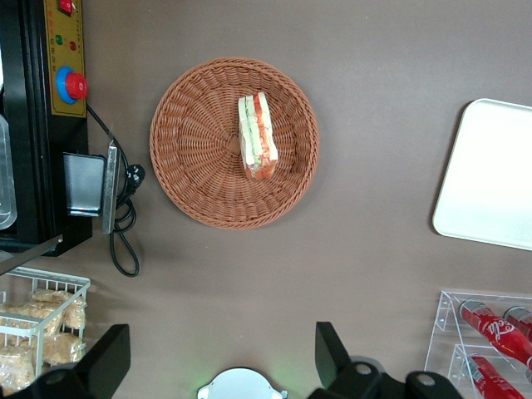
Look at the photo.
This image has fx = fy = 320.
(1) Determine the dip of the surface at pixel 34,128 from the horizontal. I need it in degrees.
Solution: 55 degrees
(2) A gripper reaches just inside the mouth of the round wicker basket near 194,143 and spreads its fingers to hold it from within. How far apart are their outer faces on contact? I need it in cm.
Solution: 27.1 centimetres
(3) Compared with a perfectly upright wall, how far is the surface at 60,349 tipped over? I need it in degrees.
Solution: 76 degrees
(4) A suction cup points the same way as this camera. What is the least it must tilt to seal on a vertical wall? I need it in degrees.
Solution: 79 degrees
